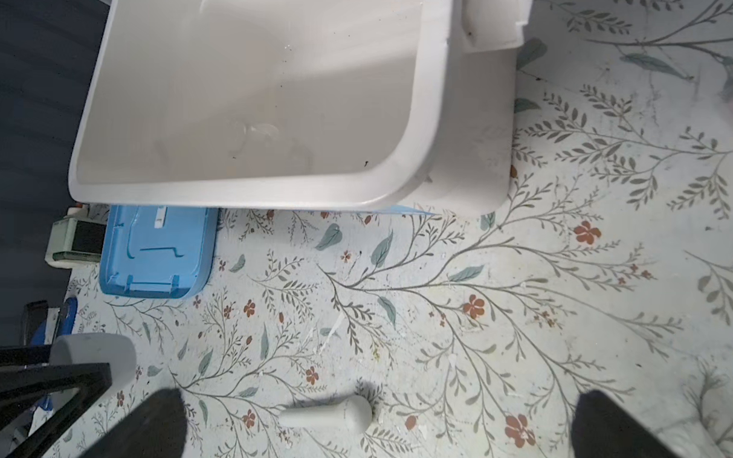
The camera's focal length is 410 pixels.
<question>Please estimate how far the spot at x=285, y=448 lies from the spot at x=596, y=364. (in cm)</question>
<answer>26.8 cm</answer>
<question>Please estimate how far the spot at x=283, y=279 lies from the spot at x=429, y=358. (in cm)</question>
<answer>17.0 cm</answer>
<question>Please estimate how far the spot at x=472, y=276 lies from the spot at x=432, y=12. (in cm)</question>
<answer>19.4 cm</answer>
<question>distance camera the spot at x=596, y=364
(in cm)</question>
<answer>25.1 cm</answer>
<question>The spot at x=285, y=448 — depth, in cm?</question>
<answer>38.4 cm</answer>
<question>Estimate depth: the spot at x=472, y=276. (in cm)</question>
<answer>30.2 cm</answer>
